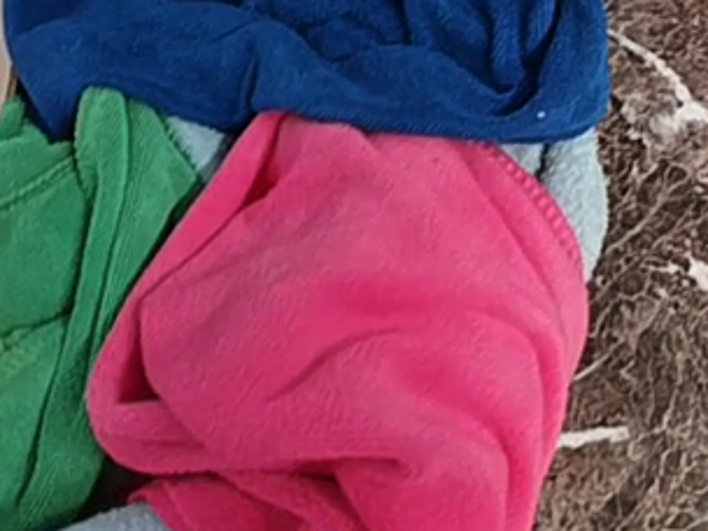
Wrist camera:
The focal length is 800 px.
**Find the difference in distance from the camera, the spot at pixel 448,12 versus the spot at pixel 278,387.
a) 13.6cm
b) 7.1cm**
b

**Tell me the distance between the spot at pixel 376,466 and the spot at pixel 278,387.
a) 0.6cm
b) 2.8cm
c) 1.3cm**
b

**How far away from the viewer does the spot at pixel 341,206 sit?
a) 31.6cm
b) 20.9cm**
b

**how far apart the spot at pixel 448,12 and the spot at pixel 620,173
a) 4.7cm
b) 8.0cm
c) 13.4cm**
b

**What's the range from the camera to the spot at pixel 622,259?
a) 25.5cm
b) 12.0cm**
a

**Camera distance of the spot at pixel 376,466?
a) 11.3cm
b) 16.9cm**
b

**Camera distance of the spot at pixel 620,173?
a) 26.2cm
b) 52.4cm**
a

